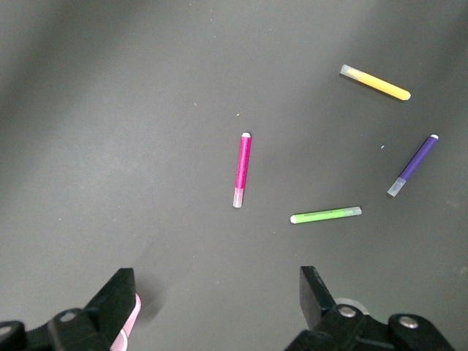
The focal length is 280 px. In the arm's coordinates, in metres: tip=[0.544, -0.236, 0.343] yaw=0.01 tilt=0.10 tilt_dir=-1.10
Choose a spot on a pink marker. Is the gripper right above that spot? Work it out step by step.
Pink marker: at (244, 150)
Going straight down, the gripper lands at: (221, 178)
Gap right in the image ≈ 0.042 m
Gap up in the image ≈ 0.051 m
Image right, in the arm's axes = (cos(yaw), sin(yaw)) = (cos(0.01), sin(0.01)) = (1.000, 0.010)
Image up, in the arm's axes = (-sin(yaw), cos(yaw)) = (-0.010, 1.000)
Move = gap right × image right + gap up × image up = 0.042 × (1.000, 0.010) + 0.051 × (-0.010, 1.000) = (0.041, 0.051) m
Goal = tip + move = (0.544, -0.236) + (0.041, 0.051) = (0.585, -0.185) m
Length of the move = √(0.041² + 0.051²) = 0.065 m
Lined up (within 0.02 m)? 0.065 ≥ 0.02, so no
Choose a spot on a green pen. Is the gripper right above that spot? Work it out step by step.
Green pen: at (352, 211)
Going straight down, the gripper lands at: (221, 178)
Gap right in the image ≈ 0.242 m
Gap up in the image ≈ -0.069 m
Image right, in the arm's axes = (cos(yaw), sin(yaw)) = (cos(0.01), sin(0.01)) = (1.000, 0.010)
Image up, in the arm's axes = (-sin(yaw), cos(yaw)) = (-0.010, 1.000)
Move = gap right × image right + gap up × image up = 0.242 × (1.000, 0.010) + (-0.069) × (-0.010, 1.000) = (0.243, -0.067) m
Goal = tip + move = (0.544, -0.236) + (0.243, -0.067) = (0.787, -0.303) m
Length of the move = √(0.243² + (-0.067)²) = 0.252 m
Lined up (within 0.02 m)? 0.252 ≥ 0.02, so no
